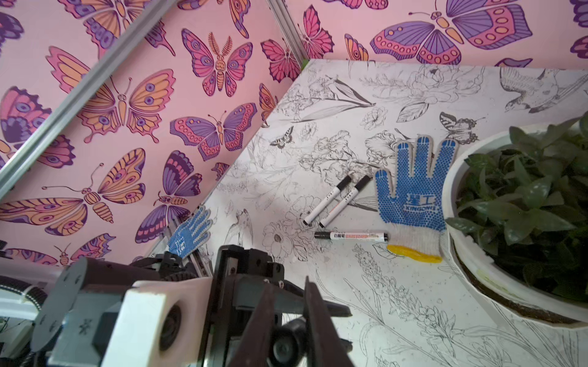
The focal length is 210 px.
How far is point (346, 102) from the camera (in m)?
0.56
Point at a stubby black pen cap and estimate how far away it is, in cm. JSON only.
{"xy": [346, 180], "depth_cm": 44.6}
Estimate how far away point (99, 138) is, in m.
0.54
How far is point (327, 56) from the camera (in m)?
0.71
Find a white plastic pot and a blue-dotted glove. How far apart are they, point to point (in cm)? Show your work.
White plastic pot: pixel (493, 277), depth ~ 17.9 cm
Blue-dotted glove: pixel (411, 207), depth ~ 36.3 cm
Offset across the image ~ 5.1 cm
Depth offset = 36.3 - 17.9 = 18.4 cm
Distance = sqrt(offset across the image**2 + depth offset**2) = sqrt(5.1**2 + 18.4**2) = 19.1 cm
